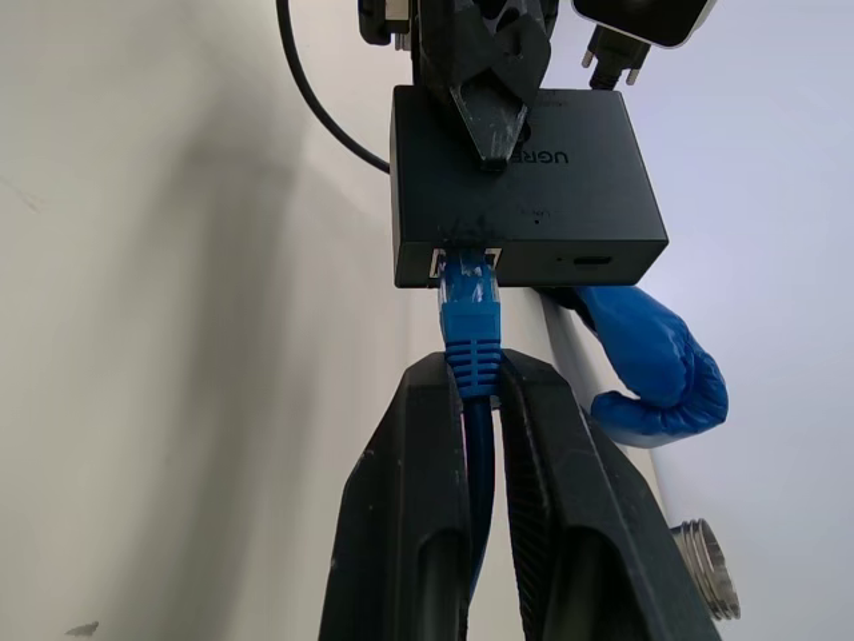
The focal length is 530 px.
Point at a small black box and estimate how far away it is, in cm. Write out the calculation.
Pixel: (570, 217)
Edge pixels: (392, 186), (650, 186)
Size in the image = 650 - 392 = 258 px
Real size ~ 5.7 cm
Distance = focal length * real size / size in the image = 530 * 5.7 / 258 = 11.7 cm
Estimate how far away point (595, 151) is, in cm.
12.0
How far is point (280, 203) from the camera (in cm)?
24.1
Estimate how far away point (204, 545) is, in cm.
14.5
